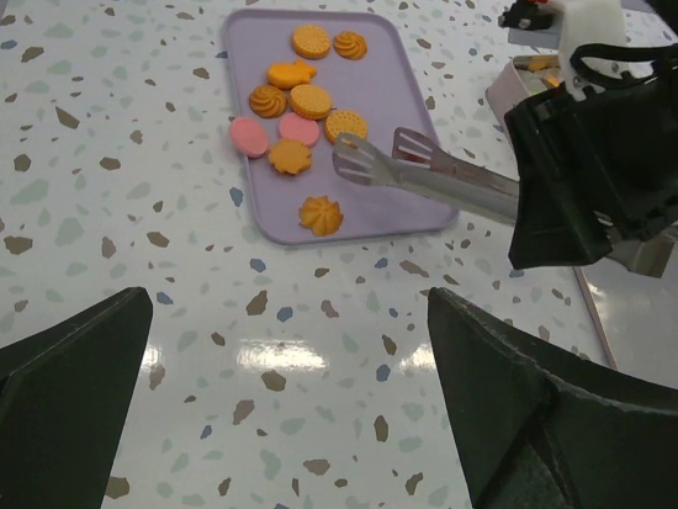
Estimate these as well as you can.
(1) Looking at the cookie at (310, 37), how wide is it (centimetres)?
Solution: About 4.5 centimetres across.
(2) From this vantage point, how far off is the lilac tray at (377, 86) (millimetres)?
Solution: Close to 572 millimetres.
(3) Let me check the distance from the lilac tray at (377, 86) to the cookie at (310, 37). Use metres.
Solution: Best guess: 0.100 metres.
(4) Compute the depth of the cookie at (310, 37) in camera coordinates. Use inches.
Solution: Its depth is about 22.4 inches.
